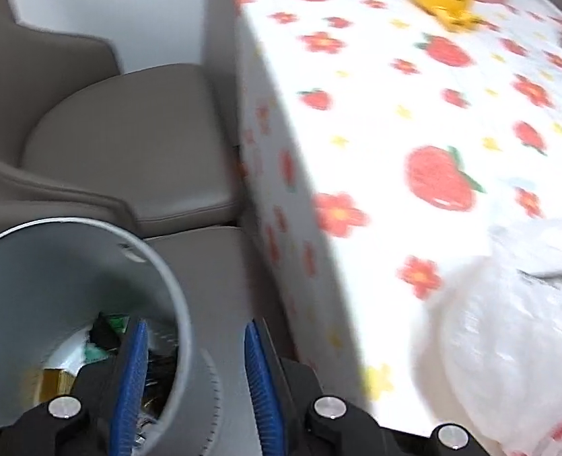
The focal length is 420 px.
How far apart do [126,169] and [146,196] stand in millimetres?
80

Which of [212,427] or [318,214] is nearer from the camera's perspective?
[318,214]

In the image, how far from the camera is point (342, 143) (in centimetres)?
38.2

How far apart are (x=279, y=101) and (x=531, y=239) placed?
28.6cm

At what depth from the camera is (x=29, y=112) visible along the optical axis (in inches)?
30.00

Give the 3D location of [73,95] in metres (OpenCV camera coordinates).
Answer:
(-0.471, -0.316, 0.844)

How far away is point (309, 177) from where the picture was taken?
0.357 m

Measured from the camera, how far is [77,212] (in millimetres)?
541

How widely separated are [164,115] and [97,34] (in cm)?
31.5

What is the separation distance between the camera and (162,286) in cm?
37.0

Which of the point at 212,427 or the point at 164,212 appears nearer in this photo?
the point at 212,427

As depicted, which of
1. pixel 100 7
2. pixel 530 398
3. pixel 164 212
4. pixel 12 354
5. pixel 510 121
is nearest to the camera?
pixel 530 398

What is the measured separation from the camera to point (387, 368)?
0.269 meters

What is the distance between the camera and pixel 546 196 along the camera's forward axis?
1.242 ft

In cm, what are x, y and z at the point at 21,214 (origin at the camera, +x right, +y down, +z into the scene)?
(-34.9, -1.8, 48.5)

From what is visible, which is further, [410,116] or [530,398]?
[410,116]

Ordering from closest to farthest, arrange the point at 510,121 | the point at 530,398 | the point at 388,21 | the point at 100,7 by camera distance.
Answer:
the point at 530,398, the point at 510,121, the point at 388,21, the point at 100,7

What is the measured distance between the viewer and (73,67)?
31.92 inches

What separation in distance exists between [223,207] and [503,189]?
1.558ft

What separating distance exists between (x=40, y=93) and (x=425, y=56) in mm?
780

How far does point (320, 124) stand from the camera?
1.292 ft

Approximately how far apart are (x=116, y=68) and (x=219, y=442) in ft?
2.787

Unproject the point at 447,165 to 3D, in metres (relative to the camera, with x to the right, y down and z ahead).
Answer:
(0.166, -0.059, 0.383)
